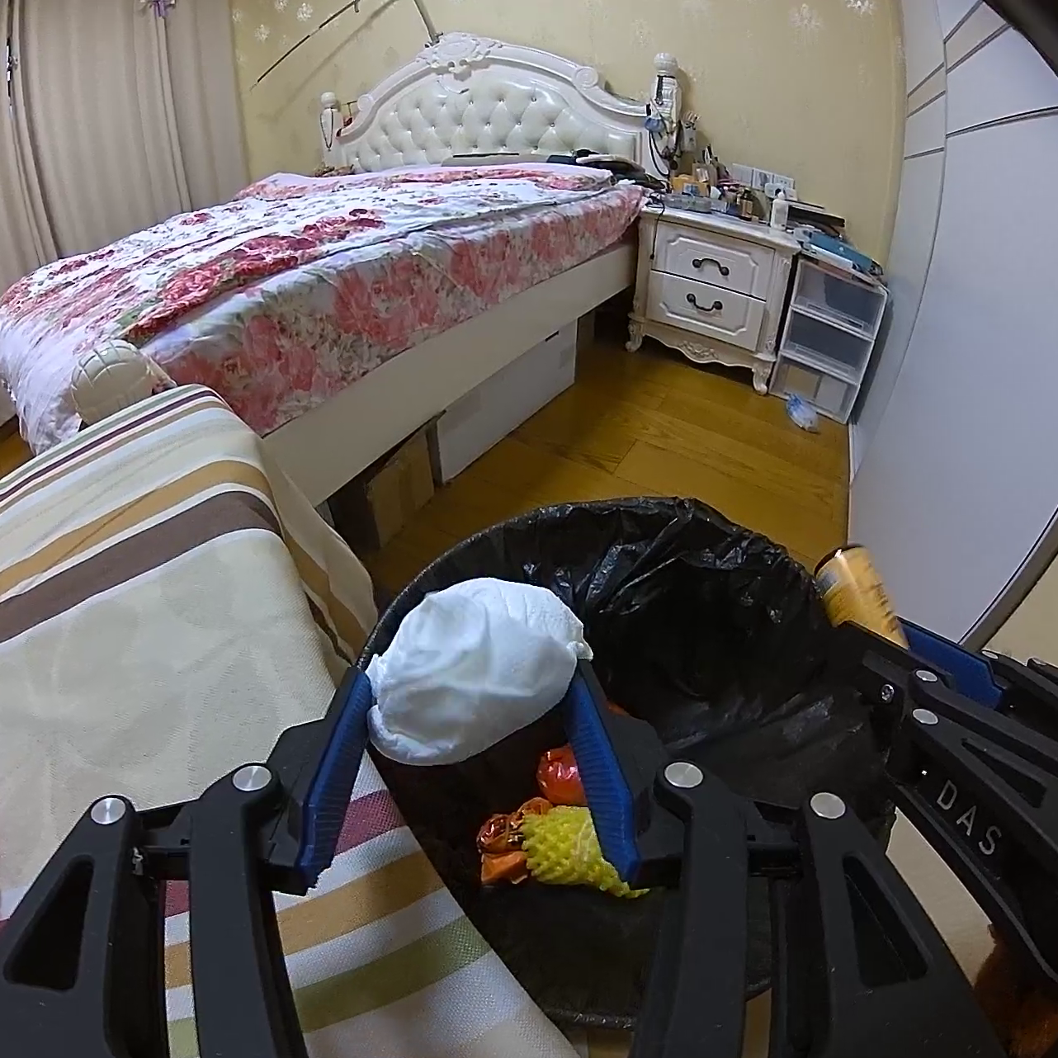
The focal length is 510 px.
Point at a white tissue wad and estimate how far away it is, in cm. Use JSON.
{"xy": [484, 657], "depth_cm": 9.9}
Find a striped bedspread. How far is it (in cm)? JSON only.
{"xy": [149, 605], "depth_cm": 16.6}
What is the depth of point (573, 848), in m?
0.23
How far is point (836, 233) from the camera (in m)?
1.13
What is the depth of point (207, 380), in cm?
52.3
